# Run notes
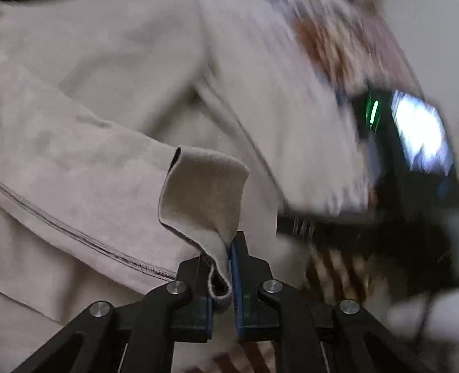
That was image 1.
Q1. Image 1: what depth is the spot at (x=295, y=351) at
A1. Looks like 0.05 m.

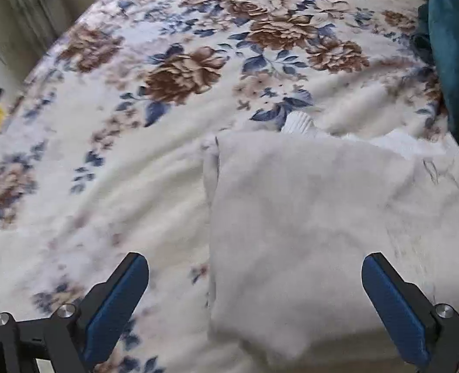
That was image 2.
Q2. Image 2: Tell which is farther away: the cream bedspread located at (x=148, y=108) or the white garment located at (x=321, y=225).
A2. The cream bedspread lies farther out.

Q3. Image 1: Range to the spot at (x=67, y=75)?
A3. Looks like 0.18 m.

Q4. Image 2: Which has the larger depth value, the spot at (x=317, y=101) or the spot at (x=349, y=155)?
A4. I'd go with the spot at (x=317, y=101).

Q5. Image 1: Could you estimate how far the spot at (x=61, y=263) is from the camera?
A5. It's about 0.15 m away.

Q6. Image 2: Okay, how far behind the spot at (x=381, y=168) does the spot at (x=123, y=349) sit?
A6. 0.08 m, approximately.

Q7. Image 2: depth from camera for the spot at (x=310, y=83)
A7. Maybe 0.40 m.

